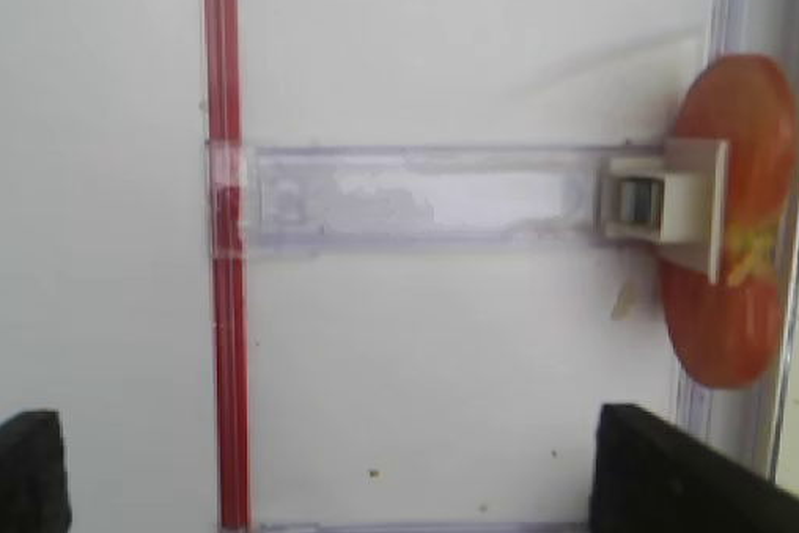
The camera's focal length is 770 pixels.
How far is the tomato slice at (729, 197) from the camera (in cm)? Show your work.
True size: about 9.5 cm
Edges: (713, 387), (742, 55)
Size in pixels = sqrt((742 - 713)^2 + (387 - 55)^2) = 333 px
Distance = focal length * true size / size in pixels = 770 * 9.5 / 333 = 22.0 cm
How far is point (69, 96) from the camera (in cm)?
25.2
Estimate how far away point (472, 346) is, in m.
0.28
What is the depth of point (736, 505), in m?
0.08
